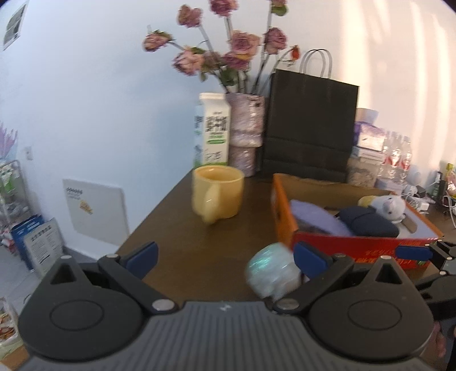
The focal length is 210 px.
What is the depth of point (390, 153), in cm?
58.5
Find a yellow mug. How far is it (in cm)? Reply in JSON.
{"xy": [218, 193], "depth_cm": 35.5}
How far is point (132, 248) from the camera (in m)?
0.298
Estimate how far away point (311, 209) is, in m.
0.348
